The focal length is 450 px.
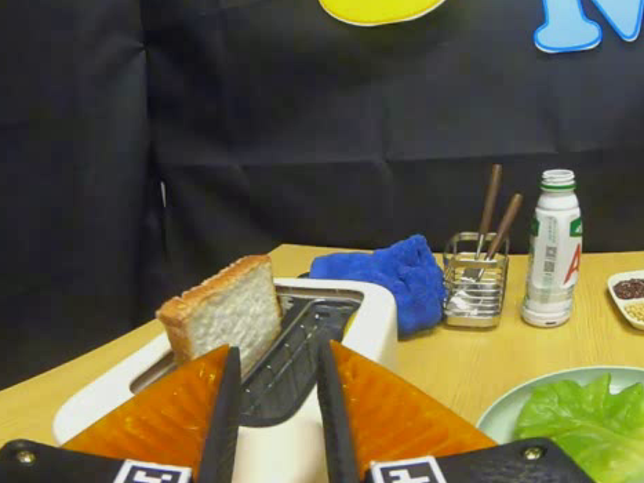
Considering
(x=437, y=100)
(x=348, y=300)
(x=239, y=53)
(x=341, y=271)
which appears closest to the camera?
(x=348, y=300)

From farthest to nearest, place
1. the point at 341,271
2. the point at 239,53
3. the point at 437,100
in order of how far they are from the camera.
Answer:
the point at 239,53
the point at 437,100
the point at 341,271

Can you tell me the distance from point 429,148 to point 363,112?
0.15 metres

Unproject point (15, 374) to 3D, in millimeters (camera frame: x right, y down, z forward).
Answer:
(-625, 357, 758)

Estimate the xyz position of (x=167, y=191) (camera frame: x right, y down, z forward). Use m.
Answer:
(-0.387, -0.138, 1.081)

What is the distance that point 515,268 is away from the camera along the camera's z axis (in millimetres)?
684

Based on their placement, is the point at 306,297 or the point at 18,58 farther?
the point at 18,58

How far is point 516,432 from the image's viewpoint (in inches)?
12.39

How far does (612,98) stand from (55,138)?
1.04 m

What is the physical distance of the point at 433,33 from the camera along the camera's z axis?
0.68 m

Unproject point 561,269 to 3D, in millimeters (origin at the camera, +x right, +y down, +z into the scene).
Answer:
(273, 47, 466)

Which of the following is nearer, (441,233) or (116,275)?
(441,233)

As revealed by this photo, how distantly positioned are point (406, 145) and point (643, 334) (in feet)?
1.77

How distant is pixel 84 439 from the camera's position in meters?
0.09

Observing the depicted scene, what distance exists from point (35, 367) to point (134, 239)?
1.436 ft

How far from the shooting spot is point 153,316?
1143 millimetres

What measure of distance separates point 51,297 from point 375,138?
0.76 m

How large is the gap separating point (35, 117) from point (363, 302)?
80.6 centimetres

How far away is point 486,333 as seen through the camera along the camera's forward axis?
1.693 ft

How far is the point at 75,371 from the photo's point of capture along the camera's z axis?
0.46m

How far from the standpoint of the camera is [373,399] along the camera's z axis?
4.53 inches

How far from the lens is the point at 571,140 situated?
2.091 feet

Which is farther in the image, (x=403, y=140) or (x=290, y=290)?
(x=403, y=140)
